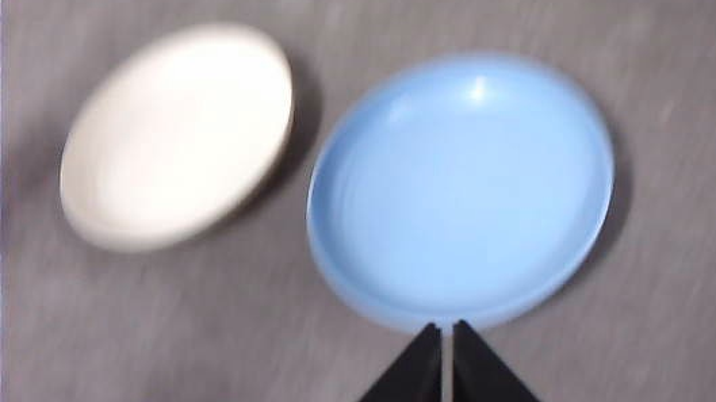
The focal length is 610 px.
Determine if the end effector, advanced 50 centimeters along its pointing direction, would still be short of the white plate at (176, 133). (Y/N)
N
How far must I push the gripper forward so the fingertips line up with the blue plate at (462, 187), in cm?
28 centimeters
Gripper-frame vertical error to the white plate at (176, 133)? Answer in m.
0.06 meters down
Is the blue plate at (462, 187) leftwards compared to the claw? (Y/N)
N
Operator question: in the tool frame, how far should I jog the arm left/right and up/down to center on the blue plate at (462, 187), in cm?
1 centimeter to the right; 7 centimeters down
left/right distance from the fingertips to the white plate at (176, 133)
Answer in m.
0.22 meters to the left
